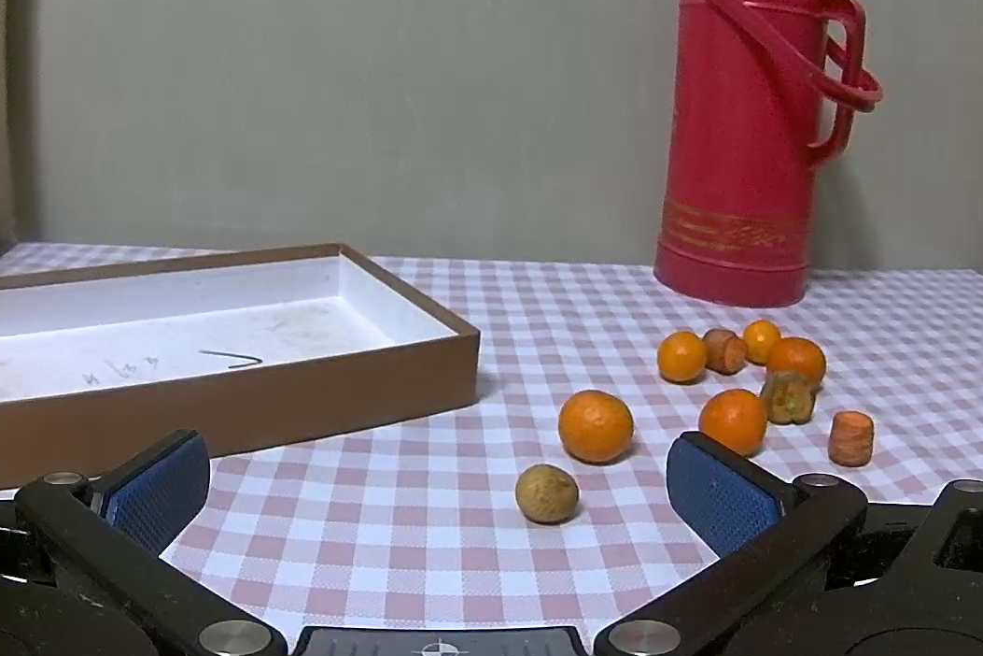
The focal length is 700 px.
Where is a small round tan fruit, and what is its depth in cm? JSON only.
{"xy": [546, 493], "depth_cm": 28.8}
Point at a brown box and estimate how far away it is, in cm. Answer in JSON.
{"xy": [18, 379], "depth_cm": 37.9}
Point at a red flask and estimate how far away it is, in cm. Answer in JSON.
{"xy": [754, 8], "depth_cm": 51.8}
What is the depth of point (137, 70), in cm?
68.9
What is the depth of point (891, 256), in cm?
72.8
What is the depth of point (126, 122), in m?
0.704
